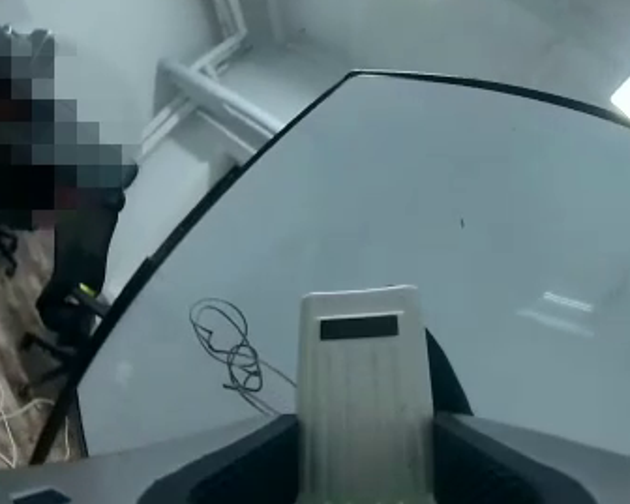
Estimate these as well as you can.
- farthest of the point at (411,45) and the whiteboard @ (602,255): the point at (411,45)
- the point at (456,184) camera depth: 28.7 cm
- real distance the whiteboard @ (602,255) to the point at (531,379): 13.1 cm
- depth at the point at (531,379): 16.2 cm
